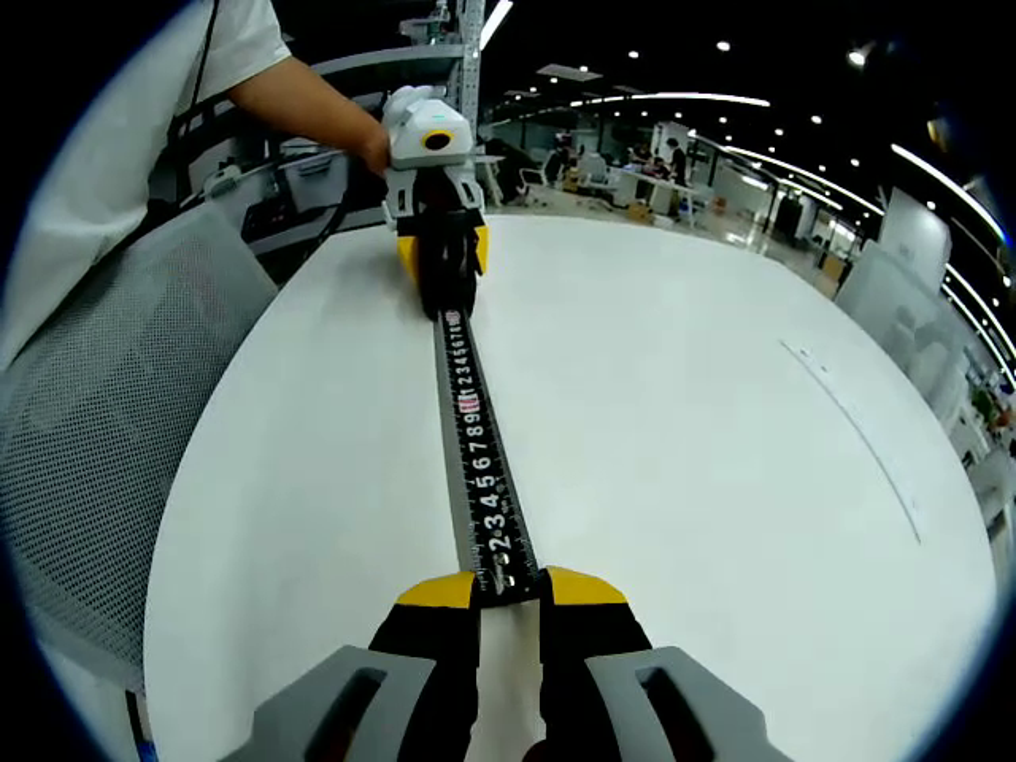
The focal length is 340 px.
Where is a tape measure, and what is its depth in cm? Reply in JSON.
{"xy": [467, 424], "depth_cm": 18.4}
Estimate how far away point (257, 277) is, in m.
0.305
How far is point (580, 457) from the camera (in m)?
0.180
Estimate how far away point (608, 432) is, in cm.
19.4
